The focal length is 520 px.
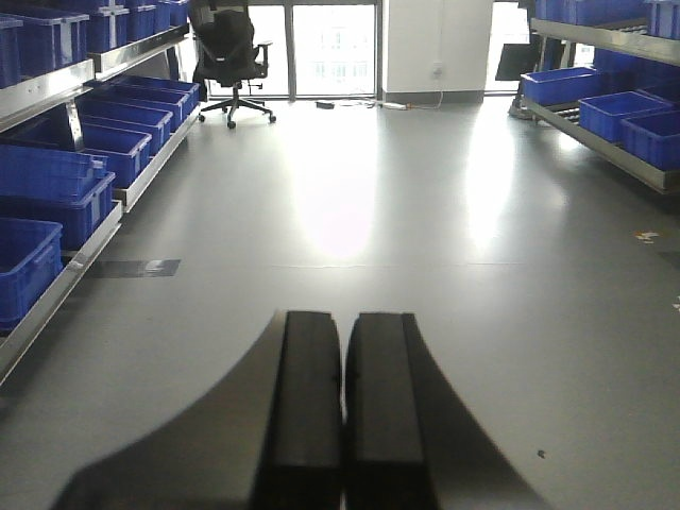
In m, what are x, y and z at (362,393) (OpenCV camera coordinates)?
(0.006, 0.028, 0.090)

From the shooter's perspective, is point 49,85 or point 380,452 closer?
point 380,452

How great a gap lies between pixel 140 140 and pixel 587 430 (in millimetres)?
2087

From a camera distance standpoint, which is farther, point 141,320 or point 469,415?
point 141,320

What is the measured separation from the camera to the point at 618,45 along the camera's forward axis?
256.1 cm

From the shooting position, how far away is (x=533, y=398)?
141.6 cm

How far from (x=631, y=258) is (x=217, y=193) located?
6.513ft

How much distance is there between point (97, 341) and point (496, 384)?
4.008ft

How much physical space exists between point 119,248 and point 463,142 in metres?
2.412

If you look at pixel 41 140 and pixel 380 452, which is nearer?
pixel 380 452

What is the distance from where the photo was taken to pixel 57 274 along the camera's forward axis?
5.288 ft

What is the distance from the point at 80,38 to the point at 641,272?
2.186m

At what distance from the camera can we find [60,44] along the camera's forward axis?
5.392 ft

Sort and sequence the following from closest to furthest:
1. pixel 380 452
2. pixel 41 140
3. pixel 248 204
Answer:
pixel 380 452 < pixel 41 140 < pixel 248 204

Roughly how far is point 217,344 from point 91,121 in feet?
5.134

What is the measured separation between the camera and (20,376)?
1.535 metres

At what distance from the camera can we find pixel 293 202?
2.722 meters

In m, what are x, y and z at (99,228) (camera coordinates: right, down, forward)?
(-0.824, -0.005, 1.910)

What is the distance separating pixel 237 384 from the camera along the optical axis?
91 mm

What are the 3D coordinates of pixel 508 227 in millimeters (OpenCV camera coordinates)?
(818, -12, 2385)

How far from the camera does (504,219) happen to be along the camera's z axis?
2.462 metres

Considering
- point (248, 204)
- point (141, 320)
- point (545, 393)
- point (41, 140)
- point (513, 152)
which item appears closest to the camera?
point (545, 393)

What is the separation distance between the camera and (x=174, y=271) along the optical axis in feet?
6.838
